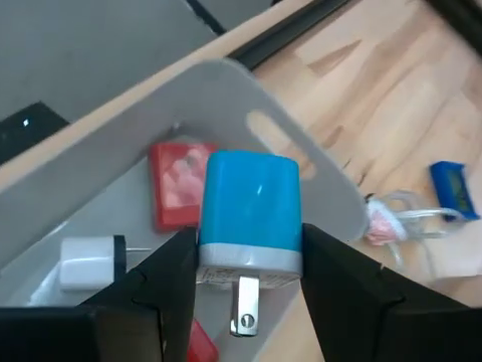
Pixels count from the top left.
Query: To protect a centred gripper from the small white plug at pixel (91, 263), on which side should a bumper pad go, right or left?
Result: Left
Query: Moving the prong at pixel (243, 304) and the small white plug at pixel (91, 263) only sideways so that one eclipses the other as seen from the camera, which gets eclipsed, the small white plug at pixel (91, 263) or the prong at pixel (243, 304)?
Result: The small white plug
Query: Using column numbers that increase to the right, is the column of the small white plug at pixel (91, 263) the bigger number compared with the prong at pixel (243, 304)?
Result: No
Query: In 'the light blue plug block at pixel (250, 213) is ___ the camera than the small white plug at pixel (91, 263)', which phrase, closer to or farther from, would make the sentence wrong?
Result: Farther from
